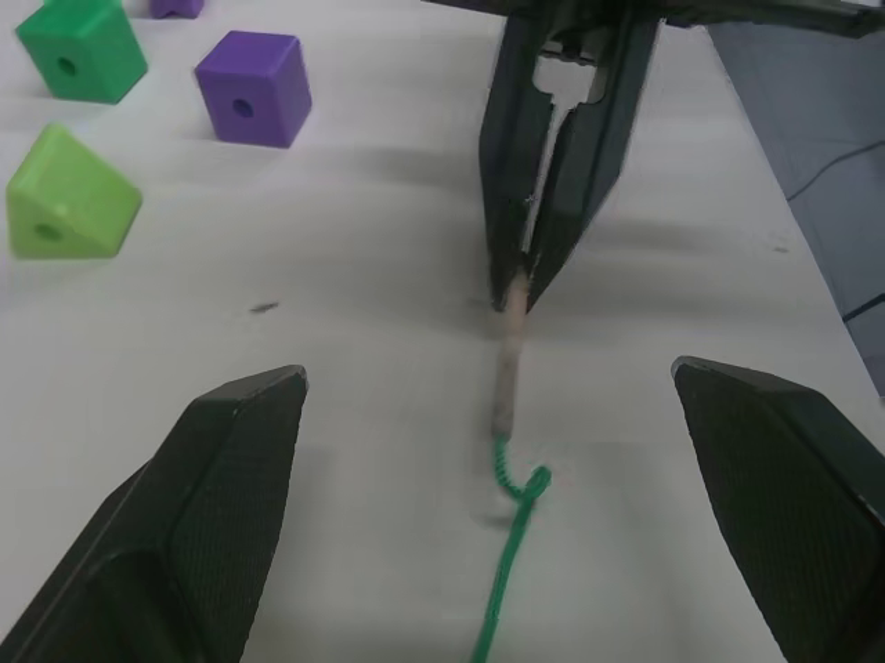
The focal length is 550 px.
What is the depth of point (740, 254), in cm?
16.8
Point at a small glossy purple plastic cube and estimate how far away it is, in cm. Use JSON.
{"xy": [253, 76], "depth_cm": 18.4}
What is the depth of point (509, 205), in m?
0.123
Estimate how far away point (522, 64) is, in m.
0.123
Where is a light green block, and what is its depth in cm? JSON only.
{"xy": [72, 207], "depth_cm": 16.0}
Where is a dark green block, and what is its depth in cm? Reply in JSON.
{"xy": [80, 42], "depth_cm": 20.4}
